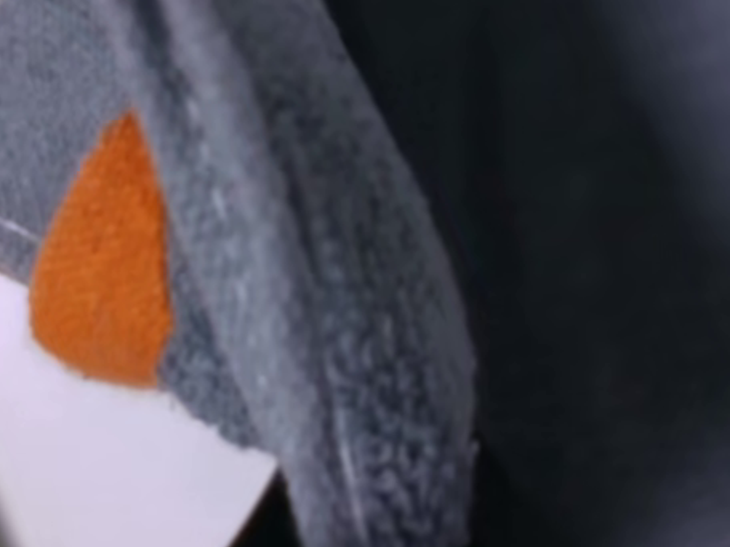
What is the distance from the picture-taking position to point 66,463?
0.257 m

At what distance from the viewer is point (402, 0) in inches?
8.55

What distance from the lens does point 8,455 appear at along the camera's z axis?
257mm

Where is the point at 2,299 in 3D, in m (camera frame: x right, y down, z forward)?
(-0.093, 0.007, 0.249)

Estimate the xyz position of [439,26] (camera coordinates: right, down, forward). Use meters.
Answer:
(0.017, -0.055, 0.218)

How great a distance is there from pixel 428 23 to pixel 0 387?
0.143 m

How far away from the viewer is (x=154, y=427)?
0.835 ft

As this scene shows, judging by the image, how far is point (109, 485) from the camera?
25.8 cm

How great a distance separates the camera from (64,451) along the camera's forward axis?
10.11 inches

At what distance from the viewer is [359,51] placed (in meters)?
0.220

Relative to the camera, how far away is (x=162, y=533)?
0.260 m

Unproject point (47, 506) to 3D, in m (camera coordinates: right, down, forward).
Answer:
(-0.084, 0.062, 0.260)

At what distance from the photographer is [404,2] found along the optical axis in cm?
21.7
